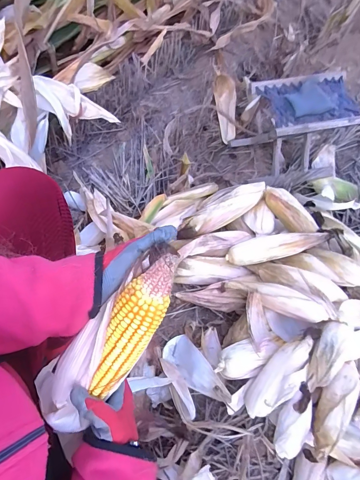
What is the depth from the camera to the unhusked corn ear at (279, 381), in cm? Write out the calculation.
Opposite edges: (311, 338), (250, 417)
Real size across the line of sight ~ 20.8 cm
Size in the image = sqrt((311 - 250)**2 + (417 - 338)**2) = 100 px
Focal length ~ 300 px
Depth = focal length * real size / size in the image = 300 * 20.8 / 100 = 62.4 cm
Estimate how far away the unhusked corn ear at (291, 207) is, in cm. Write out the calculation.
Opposite edges: (268, 186), (309, 232)
Real size across the line of sight ~ 16.3 cm
Size in the image = sqrt((309 - 268)**2 + (232 - 186)**2) = 62 px
Depth = focal length * real size / size in the image = 300 * 16.3 / 62 = 78.9 cm
